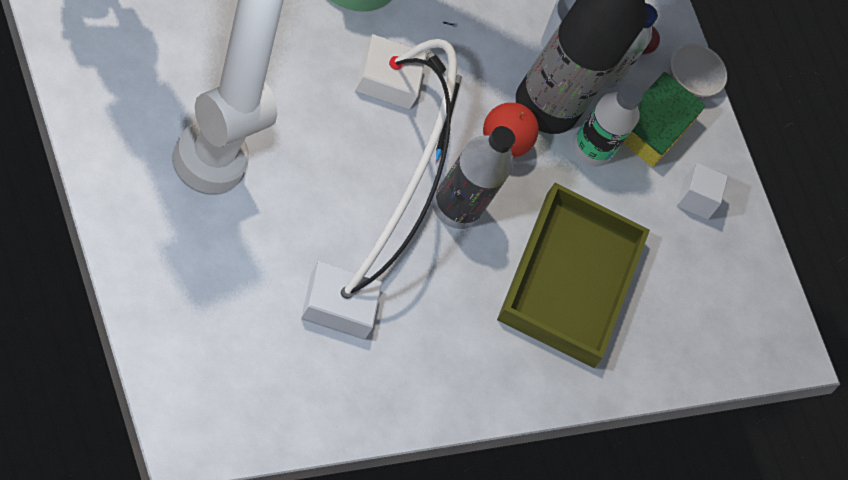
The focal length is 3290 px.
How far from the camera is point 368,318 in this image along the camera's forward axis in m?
3.945

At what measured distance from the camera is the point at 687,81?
4.319m

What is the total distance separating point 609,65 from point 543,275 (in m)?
0.273

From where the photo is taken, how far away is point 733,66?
17.034 feet

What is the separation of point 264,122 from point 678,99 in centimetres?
62.7

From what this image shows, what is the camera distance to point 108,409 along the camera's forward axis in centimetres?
453.4

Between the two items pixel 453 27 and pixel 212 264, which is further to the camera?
pixel 453 27

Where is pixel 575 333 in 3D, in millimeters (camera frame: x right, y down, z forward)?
(187, 116, 4069)

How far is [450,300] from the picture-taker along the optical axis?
4.036 meters

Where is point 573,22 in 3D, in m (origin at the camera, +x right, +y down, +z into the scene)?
(0.184, -0.267, 4.047)

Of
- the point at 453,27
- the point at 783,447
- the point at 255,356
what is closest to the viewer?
the point at 255,356

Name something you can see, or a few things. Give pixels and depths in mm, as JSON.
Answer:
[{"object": "bowl", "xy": [698, 69], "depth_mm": 4335}, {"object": "bottle", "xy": [608, 126], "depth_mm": 4132}]

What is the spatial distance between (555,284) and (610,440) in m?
0.730

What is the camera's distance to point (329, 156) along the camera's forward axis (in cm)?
408.1

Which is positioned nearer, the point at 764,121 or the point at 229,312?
the point at 229,312

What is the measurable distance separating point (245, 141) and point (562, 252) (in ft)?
1.385

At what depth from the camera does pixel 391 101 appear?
4.145 meters

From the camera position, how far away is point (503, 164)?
3986 mm
